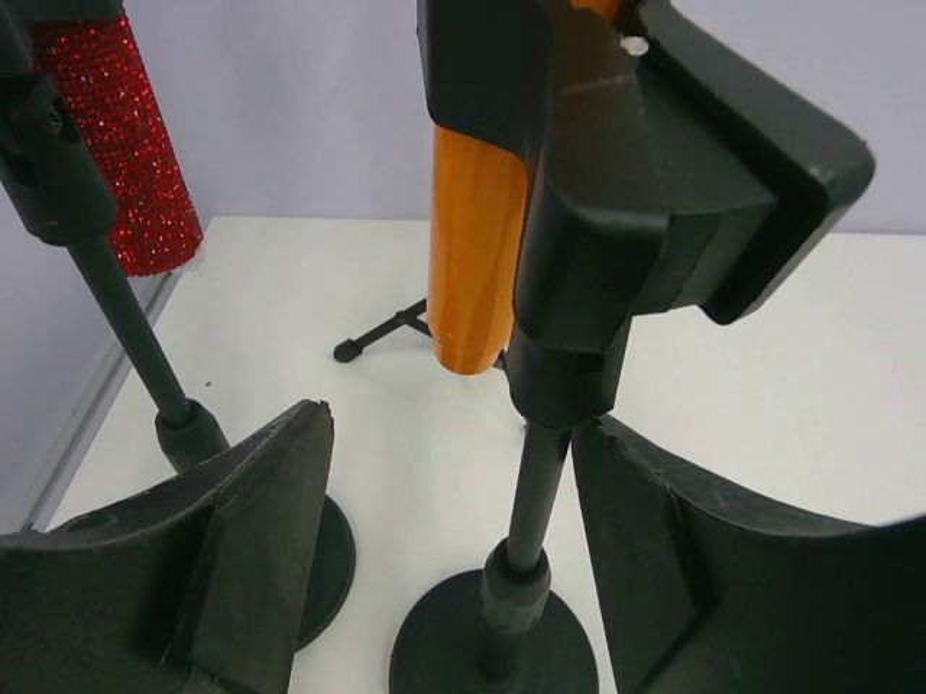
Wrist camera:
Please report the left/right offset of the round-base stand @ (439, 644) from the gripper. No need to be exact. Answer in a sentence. I'd say 10 millimeters to the left.
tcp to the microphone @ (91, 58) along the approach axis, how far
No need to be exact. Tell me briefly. About 85 millimeters.
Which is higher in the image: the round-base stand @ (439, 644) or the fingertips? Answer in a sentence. In the image, the fingertips appear higher than the round-base stand @ (439, 644).
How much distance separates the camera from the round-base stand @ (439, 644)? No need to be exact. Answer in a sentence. I'd say 293 millimeters.
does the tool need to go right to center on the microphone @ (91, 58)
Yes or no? No
